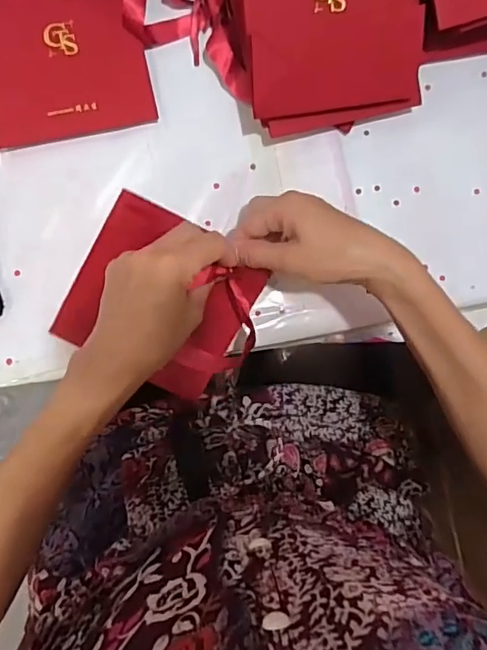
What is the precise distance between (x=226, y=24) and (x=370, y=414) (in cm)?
41.3

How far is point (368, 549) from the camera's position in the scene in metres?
0.33

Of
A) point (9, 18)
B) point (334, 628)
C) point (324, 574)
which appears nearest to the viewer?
point (334, 628)

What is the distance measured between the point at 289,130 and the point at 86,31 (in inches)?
7.89

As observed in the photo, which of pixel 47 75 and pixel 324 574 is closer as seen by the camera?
pixel 324 574

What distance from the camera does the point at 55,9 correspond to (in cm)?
43.2

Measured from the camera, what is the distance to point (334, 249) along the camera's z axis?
1.181 feet

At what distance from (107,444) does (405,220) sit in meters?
0.36

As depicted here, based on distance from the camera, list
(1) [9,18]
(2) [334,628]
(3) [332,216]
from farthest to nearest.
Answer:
1. (1) [9,18]
2. (3) [332,216]
3. (2) [334,628]

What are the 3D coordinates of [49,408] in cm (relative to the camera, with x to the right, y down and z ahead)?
(-13.1, 5.5, 34.7)

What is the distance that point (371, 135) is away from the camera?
47.6 centimetres

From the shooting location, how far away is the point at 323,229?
0.36 metres

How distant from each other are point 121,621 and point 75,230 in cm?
30.5

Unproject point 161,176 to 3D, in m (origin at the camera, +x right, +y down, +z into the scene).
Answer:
(-0.074, -0.134, 0.457)

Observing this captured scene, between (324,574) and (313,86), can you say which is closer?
(324,574)

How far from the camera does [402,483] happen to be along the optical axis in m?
0.56

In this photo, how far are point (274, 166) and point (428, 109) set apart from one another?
15.5 centimetres

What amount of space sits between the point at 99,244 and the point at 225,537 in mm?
218

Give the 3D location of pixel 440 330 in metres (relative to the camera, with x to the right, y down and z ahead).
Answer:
(0.134, 0.002, 0.372)

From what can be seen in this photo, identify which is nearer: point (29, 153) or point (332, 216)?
point (332, 216)

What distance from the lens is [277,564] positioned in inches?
11.83

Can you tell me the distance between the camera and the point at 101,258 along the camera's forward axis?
384 millimetres

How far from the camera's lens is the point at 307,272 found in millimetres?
374
